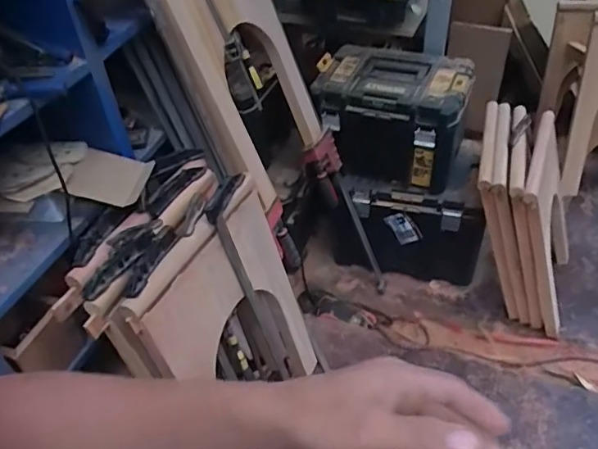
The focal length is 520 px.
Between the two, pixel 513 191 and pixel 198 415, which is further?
pixel 513 191

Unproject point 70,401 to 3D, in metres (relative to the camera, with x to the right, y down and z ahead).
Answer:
(-0.150, 0.116, 0.345)

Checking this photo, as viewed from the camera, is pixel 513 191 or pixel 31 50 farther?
pixel 513 191

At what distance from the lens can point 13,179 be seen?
921mm

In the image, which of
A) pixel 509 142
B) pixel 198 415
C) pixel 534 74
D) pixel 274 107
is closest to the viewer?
pixel 198 415

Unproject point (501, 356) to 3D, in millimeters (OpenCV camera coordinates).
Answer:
(640, 417, 1652)

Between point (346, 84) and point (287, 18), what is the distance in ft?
1.347

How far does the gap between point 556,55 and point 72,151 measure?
1.673 metres

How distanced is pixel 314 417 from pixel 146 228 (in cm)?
66.0

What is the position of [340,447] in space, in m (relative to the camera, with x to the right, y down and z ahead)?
(0.024, 0.129, 0.302)

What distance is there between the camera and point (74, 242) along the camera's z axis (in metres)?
0.934

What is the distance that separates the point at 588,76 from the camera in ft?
5.059

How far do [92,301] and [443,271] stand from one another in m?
1.222

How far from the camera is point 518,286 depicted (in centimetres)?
156.0

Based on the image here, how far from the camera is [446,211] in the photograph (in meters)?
1.579

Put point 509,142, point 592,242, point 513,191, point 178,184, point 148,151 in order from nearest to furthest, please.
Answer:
point 178,184
point 148,151
point 513,191
point 509,142
point 592,242

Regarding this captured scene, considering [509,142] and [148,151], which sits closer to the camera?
[148,151]

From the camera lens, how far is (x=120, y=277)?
0.839 m

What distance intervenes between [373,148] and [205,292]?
2.749 ft

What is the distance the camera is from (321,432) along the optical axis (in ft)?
1.011

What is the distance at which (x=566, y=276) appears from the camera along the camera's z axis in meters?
1.787

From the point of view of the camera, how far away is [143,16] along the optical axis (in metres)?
1.055

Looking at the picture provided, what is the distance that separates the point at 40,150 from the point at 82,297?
34.2cm
